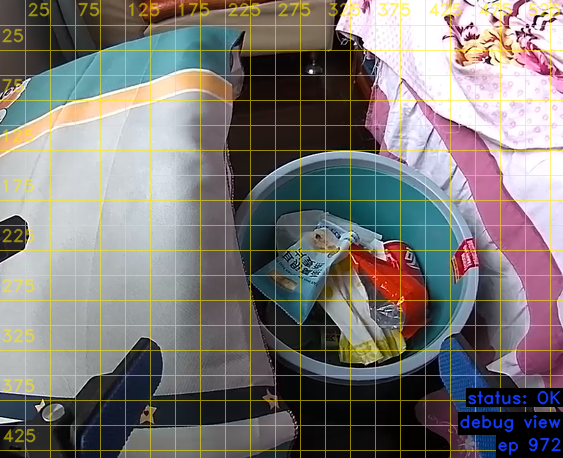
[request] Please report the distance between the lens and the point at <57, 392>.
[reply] 0.183 metres
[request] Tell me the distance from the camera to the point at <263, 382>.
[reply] 0.209 metres
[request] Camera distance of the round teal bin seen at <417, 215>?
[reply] 0.361 metres
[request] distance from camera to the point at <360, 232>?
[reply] 0.395 metres
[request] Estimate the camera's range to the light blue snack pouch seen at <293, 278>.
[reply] 0.320 metres
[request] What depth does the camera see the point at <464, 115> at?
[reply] 0.332 metres
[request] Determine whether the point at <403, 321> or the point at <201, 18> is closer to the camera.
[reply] the point at <403, 321>
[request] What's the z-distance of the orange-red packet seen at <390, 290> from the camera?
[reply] 0.297 metres
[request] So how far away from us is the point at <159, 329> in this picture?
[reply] 0.209 metres
